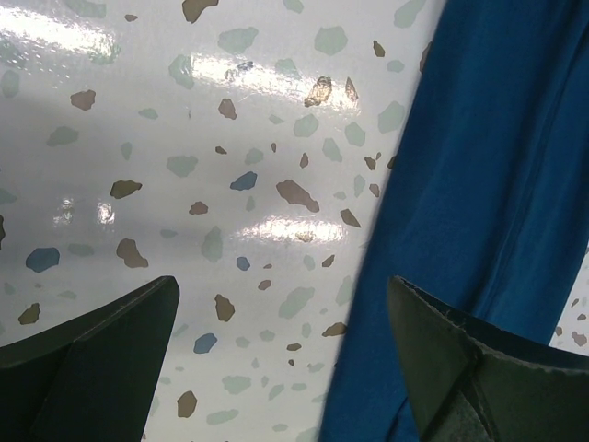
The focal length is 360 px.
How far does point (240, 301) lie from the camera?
22.1 cm

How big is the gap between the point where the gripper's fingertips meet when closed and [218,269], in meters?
0.074

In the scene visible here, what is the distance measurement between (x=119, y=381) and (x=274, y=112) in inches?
5.80

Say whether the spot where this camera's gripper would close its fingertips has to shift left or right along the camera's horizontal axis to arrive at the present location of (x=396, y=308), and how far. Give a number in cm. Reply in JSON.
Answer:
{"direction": "right", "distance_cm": 4.4}

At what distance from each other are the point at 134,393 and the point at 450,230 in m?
0.215

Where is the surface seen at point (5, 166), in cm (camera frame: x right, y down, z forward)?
(-13.5, -2.6, 16.3)

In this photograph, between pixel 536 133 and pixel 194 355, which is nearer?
pixel 194 355

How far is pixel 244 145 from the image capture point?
0.195 meters

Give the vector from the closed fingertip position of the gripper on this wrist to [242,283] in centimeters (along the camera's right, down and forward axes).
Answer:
(-2.7, 1.2, 7.0)

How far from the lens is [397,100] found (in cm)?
21.8

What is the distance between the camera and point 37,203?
0.171 m

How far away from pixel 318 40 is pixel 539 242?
0.729 ft

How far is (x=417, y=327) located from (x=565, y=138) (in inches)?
9.06

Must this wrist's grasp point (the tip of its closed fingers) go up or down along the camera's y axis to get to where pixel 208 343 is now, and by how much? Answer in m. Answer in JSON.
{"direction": "down", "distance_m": 0.050}

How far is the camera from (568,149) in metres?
0.257

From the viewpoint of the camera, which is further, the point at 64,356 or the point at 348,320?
the point at 348,320

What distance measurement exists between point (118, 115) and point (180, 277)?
9.1cm

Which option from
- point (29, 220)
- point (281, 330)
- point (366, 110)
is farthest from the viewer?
point (281, 330)

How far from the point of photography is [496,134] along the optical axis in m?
0.238

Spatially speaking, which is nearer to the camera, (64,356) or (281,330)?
(64,356)

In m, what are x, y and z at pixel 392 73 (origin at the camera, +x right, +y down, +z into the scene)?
(0.055, -0.089, 0.212)

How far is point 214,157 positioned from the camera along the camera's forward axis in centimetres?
19.2

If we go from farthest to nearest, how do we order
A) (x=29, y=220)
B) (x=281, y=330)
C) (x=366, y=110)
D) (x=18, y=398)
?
(x=281, y=330) > (x=366, y=110) > (x=29, y=220) > (x=18, y=398)

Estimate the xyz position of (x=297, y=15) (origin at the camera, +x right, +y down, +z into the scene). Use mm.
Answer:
(-1, -109, 185)

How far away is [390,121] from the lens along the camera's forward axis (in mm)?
220

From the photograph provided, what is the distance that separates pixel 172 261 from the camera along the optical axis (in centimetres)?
20.0

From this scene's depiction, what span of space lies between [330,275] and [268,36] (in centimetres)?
14.6
